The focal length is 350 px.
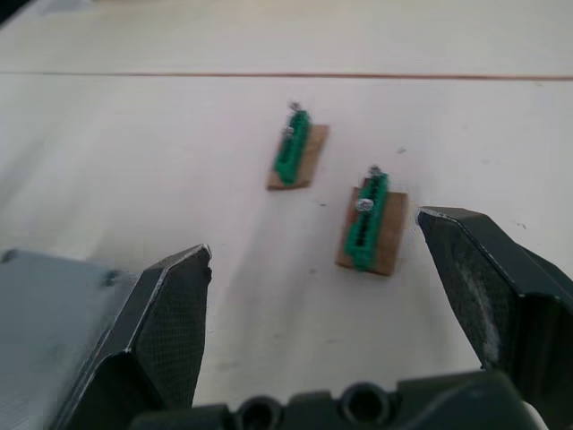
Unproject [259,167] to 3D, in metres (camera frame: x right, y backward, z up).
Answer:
(-0.017, -0.210, 0.028)

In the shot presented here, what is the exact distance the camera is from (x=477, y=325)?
0.073m

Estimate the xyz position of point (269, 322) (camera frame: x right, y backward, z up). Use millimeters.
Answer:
(-8, -153, -47)

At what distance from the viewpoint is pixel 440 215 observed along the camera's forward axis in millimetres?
89

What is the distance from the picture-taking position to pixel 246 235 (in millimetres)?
183

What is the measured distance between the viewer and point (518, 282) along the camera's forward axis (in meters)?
0.060

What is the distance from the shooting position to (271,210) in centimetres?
19.0

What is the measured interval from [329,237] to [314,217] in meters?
0.015

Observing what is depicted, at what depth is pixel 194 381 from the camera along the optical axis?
0.083 metres

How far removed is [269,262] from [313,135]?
0.085m

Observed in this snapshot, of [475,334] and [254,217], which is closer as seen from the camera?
[475,334]

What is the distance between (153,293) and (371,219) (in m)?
0.107

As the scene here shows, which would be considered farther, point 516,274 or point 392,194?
point 392,194

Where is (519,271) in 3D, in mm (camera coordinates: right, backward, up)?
(42, -62, -10)

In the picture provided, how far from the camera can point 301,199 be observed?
0.622 ft

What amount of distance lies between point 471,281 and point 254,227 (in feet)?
0.410

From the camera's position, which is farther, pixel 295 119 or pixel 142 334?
pixel 295 119

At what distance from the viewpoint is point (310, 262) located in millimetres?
167

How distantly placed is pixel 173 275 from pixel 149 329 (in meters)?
0.015

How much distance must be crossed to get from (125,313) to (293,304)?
9.7 centimetres

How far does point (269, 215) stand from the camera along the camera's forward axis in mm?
188
